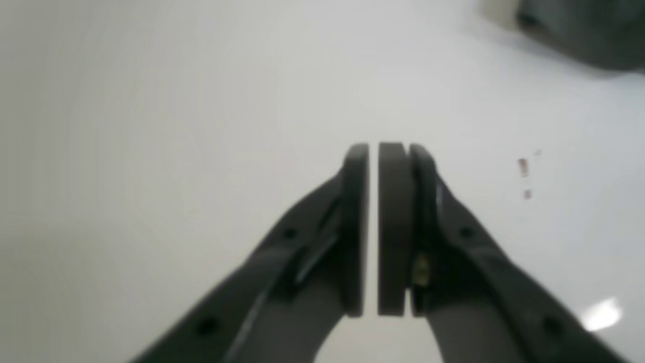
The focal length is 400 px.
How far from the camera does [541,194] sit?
204 millimetres

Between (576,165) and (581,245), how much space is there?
0.045 meters

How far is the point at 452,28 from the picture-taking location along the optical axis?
209 mm

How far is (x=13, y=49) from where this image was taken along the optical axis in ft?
0.727

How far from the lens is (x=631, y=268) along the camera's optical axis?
0.204 meters

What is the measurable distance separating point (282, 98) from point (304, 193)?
5.0 cm

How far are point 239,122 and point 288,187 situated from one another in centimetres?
4.1

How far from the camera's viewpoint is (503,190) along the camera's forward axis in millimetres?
205

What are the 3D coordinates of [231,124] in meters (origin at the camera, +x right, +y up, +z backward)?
(-0.045, 0.029, -0.214)

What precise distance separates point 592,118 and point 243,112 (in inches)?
7.44

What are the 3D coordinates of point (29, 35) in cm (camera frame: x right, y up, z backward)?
(-14.2, 7.2, -22.2)

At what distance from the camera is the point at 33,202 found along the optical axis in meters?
0.217

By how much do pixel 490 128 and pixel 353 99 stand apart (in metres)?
0.075

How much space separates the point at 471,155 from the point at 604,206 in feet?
0.273

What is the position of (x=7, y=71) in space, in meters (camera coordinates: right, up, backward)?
(-0.151, 0.053, -0.221)

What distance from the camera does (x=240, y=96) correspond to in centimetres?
21.4

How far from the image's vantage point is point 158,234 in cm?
21.3

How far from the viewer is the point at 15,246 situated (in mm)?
216
